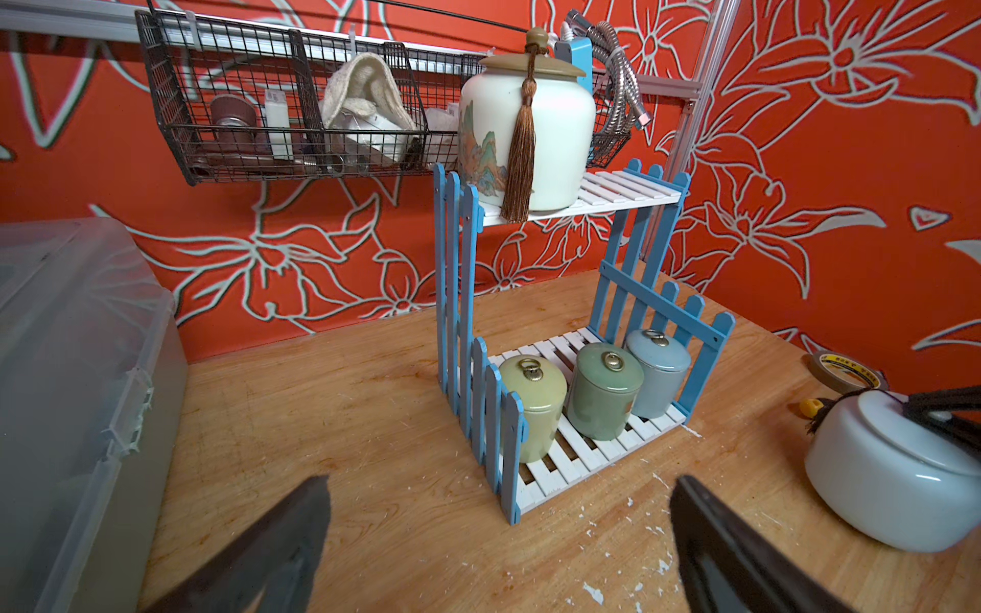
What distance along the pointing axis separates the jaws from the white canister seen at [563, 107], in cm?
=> 24.9
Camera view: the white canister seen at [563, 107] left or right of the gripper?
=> right
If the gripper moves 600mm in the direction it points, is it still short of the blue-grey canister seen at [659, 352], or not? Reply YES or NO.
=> NO
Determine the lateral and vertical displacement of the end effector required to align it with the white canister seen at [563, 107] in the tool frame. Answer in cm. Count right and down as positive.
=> [5.4, -9.0]
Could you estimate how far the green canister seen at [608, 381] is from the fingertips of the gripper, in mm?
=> 324
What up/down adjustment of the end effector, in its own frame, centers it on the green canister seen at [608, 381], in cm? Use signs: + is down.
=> 16.9
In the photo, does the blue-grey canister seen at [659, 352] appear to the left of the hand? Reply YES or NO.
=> NO
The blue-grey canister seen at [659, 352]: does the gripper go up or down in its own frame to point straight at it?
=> down
